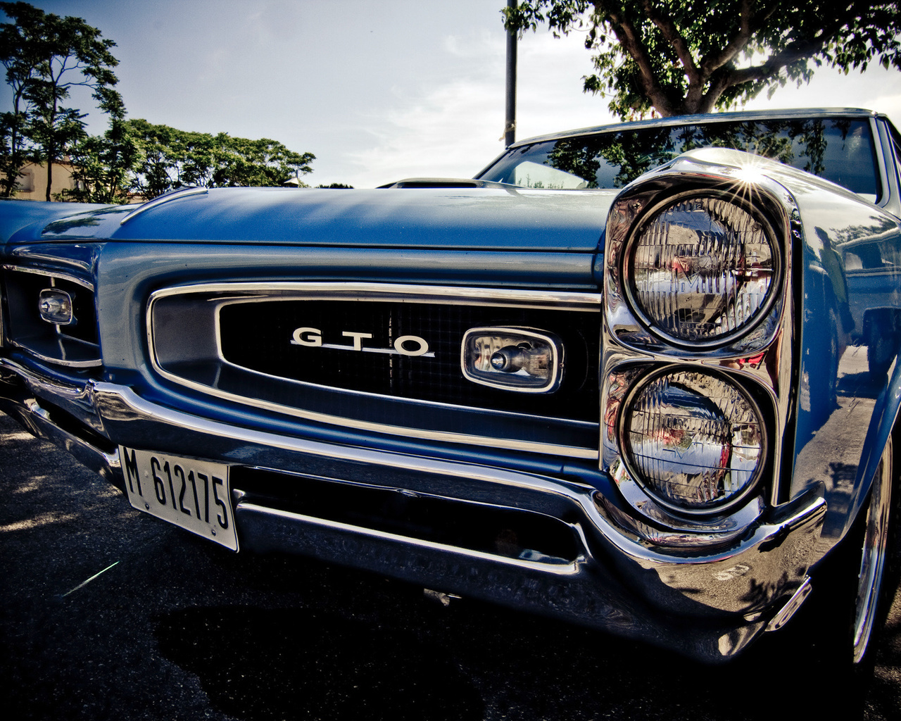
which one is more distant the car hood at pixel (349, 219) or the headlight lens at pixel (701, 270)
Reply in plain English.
Of the pair the car hood at pixel (349, 219) and the headlight lens at pixel (701, 270), the one farther out is the car hood.
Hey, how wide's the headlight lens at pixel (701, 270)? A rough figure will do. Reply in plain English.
The span of the headlight lens at pixel (701, 270) from edge to edge is 153mm.
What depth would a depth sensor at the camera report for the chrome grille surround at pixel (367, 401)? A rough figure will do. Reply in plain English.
The camera sees the chrome grille surround at pixel (367, 401) at a depth of 1024mm.
